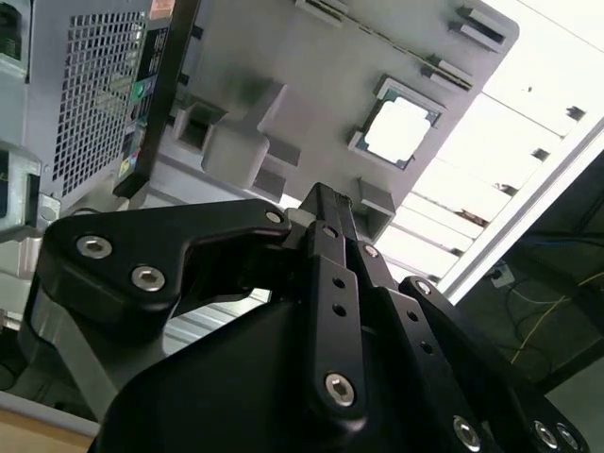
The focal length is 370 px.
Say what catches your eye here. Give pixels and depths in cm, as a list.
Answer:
- cpu (401, 128): 30.4 cm

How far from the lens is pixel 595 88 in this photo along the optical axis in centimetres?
29.9

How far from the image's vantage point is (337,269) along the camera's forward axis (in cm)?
9.9

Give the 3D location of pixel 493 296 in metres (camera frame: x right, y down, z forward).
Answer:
(0.741, 0.278, 1.429)

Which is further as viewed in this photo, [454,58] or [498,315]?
[498,315]

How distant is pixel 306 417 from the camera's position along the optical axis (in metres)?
0.058

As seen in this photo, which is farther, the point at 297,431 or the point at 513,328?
the point at 513,328

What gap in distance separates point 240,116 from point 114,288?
0.916ft

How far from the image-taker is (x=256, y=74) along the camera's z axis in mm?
304

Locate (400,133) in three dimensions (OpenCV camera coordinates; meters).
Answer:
(0.082, -0.075, 0.306)

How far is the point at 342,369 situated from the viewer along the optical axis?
66 mm

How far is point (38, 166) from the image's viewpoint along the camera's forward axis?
0.639 feet

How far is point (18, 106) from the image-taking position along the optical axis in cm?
16.3

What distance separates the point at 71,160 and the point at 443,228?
0.322 metres

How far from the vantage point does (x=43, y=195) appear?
0.680 feet

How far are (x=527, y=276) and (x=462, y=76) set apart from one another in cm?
135.1

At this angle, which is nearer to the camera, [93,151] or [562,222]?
[93,151]

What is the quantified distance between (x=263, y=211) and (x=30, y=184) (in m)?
0.163
